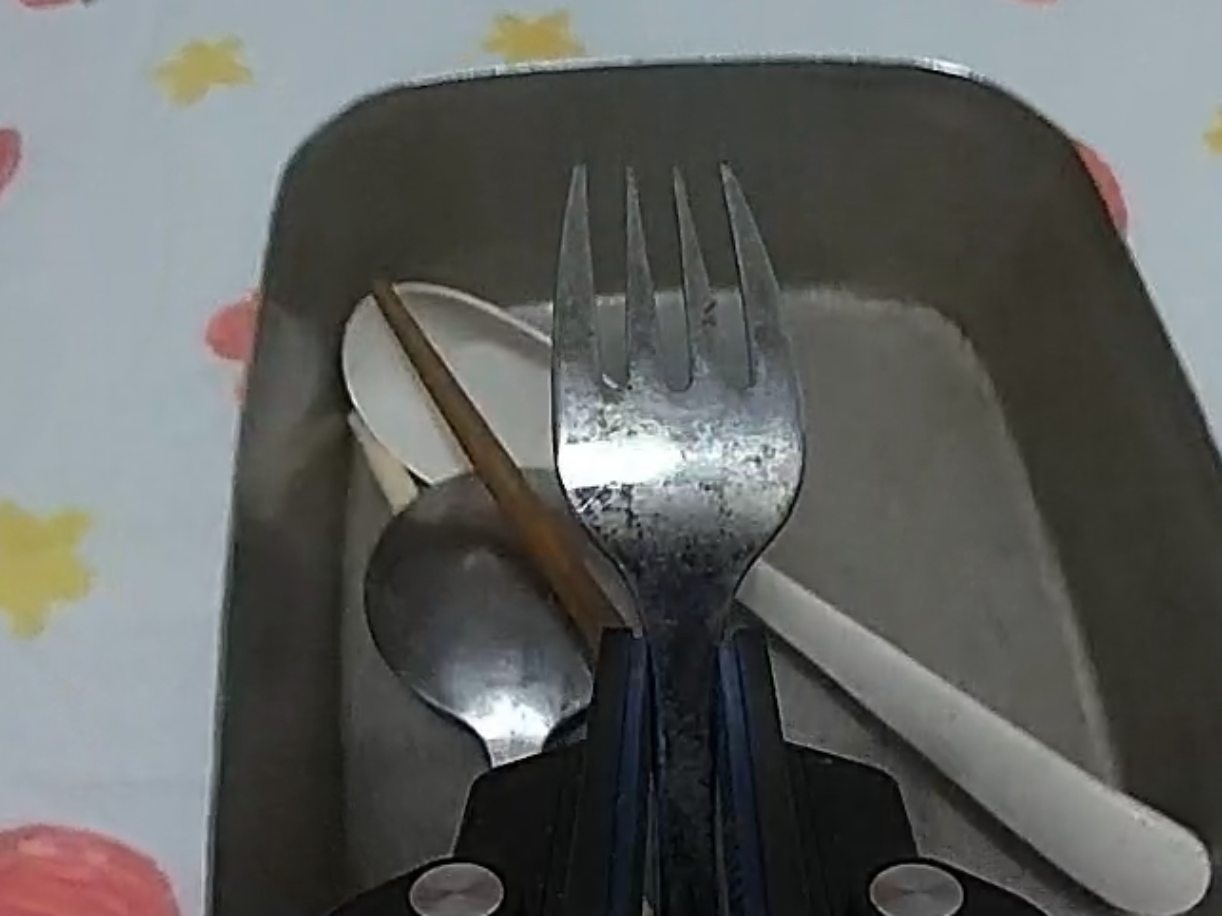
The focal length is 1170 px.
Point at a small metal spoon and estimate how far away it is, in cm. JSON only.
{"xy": [470, 629], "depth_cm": 16.1}
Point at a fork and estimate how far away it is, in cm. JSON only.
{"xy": [681, 458], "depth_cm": 12.2}
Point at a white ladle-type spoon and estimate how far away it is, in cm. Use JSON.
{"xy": [1050, 802], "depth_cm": 15.3}
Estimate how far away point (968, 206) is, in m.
0.197
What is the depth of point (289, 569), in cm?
14.6
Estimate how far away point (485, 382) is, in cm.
18.1
